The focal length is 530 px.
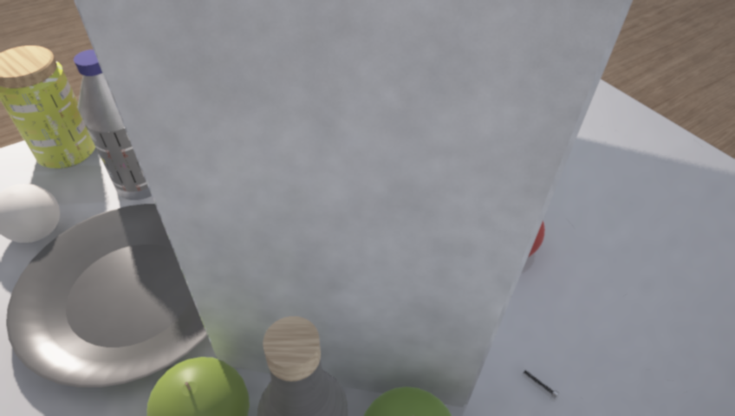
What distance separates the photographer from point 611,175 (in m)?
0.71

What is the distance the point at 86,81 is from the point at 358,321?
0.39 m

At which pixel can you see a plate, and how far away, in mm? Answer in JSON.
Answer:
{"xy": [104, 302], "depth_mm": 557}

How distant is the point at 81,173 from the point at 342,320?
0.47 m

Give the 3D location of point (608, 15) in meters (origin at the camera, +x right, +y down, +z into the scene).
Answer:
(0.095, -0.076, 0.209)

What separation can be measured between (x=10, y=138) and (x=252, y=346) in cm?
174.3

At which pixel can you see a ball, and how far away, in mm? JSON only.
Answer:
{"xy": [27, 213], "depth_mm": 572}

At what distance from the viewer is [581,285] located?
0.59 meters

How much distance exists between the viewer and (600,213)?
0.67 meters

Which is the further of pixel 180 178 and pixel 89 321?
pixel 89 321

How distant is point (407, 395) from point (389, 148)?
23.9cm

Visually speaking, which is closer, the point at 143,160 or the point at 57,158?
the point at 143,160

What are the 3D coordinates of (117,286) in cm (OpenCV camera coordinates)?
(-27.0, 8.5, 57.1)

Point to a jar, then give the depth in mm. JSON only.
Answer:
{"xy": [43, 107], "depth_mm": 626}

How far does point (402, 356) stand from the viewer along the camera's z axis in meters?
0.44

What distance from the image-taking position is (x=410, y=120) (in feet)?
0.86

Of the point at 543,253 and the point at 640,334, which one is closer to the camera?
the point at 640,334

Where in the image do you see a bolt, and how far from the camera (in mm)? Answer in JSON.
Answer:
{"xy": [545, 386], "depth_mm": 504}

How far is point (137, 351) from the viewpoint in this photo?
51.7 centimetres

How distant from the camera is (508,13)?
215mm

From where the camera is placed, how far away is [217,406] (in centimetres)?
42.0
